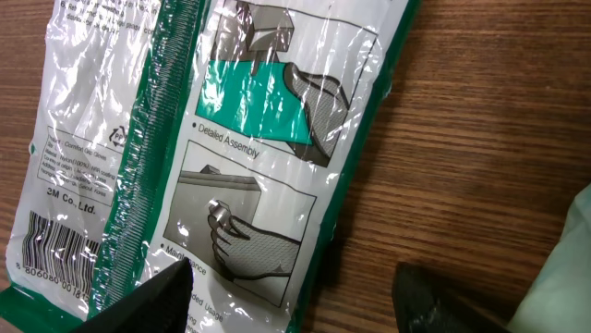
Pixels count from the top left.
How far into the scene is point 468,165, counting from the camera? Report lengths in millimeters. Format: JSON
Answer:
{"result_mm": 89}
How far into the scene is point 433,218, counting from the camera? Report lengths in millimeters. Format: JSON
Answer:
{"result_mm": 93}
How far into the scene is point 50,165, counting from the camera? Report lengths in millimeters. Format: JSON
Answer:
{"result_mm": 125}
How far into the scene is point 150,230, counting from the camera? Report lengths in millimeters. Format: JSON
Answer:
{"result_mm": 111}
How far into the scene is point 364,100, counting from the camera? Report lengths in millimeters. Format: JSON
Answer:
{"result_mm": 84}
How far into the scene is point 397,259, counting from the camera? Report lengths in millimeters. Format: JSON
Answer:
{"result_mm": 97}
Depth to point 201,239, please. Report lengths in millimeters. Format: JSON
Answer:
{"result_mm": 102}
